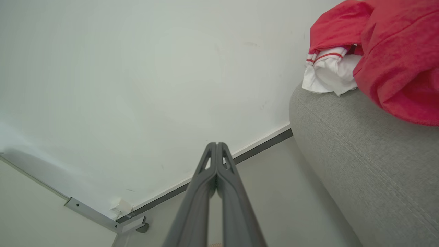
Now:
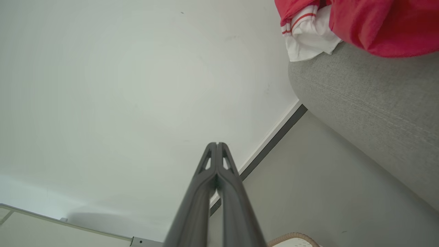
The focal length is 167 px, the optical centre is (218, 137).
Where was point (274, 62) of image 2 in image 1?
[279, 83]
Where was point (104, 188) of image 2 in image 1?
[58, 136]
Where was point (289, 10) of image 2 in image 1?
[322, 43]
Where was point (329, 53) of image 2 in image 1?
[338, 95]
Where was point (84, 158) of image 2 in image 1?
[50, 96]
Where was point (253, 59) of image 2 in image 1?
[262, 72]
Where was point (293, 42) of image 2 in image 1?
[312, 72]
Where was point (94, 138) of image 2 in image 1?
[70, 79]
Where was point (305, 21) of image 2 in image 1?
[332, 58]
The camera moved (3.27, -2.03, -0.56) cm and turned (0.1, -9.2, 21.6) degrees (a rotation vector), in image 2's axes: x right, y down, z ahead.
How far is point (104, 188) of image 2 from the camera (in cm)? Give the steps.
Match in image 1: (58, 136)
Lens distortion: small
Corrected for the turn = (58, 136) rotated by (-0.1, 9.2, -21.6) degrees = (112, 184)
Parallax in x = 112 - 104 = 8 px, too small to triangulate
Depth: about 83.3 cm
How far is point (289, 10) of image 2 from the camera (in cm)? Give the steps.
Match in image 1: (322, 43)
Lens distortion: small
Corrected for the turn = (322, 43) rotated by (-0.1, 9.2, -21.6) degrees = (314, -6)
Parallax in x = 314 - 289 = 25 px
Pixels from centre = 314 - 218 = 96 px
Depth = (focal length * move right - pixels from centre * move ahead) / parallax = (167 * 3.27 - 96 * (-0.56)) / 25 = (546.09 - (-53.76)) / 25 = 599.85 / 25 = 24.0 cm
